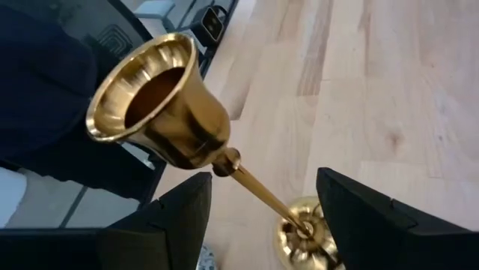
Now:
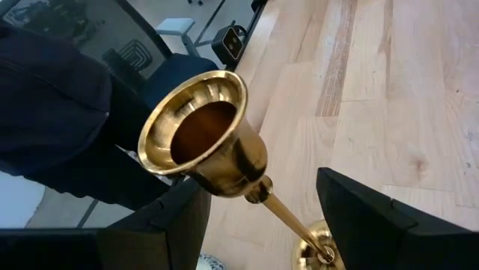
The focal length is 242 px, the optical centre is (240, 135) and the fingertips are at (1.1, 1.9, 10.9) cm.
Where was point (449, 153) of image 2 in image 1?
[423, 126]
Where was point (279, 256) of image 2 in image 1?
[261, 234]
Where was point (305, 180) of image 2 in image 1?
[287, 158]
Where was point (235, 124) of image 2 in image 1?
[182, 83]
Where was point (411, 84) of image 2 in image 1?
[389, 60]
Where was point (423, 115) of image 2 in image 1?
[400, 90]
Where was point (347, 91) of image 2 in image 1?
[327, 69]
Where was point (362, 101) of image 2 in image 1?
[342, 79]
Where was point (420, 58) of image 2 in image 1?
[398, 34]
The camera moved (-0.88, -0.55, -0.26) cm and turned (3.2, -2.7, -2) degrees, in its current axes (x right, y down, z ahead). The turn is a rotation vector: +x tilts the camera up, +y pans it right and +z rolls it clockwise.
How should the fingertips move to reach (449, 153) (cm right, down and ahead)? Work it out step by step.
Same point in image 1: (423, 126)
Lens distortion: small
Corrected for the turn = (423, 126) rotated by (-3.2, 2.7, 2) degrees = (442, 146)
Disparity in x = 442 − 449 = -7 px, too small to triangulate
Depth by eye ≈ 20.0 cm
Right of the camera ≈ 17.6 cm
Down from the camera ≈ 1.5 cm
Offset = (right, down, depth) − fingertips = (17.6, 1.5, 20.0) − (1.1, 1.9, 10.9) = (16.5, -0.4, 9.1) cm
If I closed now, would that point be between the fingertips? no
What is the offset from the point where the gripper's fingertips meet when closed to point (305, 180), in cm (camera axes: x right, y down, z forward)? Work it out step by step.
Same point in image 1: (287, 158)
Lens distortion: small
Corrected for the turn = (287, 158) rotated by (-3.2, 2.7, 2) degrees = (298, 174)
Disparity in x = 298 − 305 = -7 px, too small to triangulate
Depth by eye ≈ 24.9 cm
Right of the camera = (x − centre x) × depth ÷ focal length = (305 − 240) × 24.9 ÷ 242 = 6.7 cm
Down from the camera = (y − centre y) × depth ÷ focal length = (180 − 135) × 24.9 ÷ 242 = 4.6 cm
Offset = (right, down, depth) − fingertips = (6.7, 4.6, 24.9) − (1.1, 1.9, 10.9) = (5.6, 2.7, 14.0) cm
If I closed now, would that point be between the fingertips? no
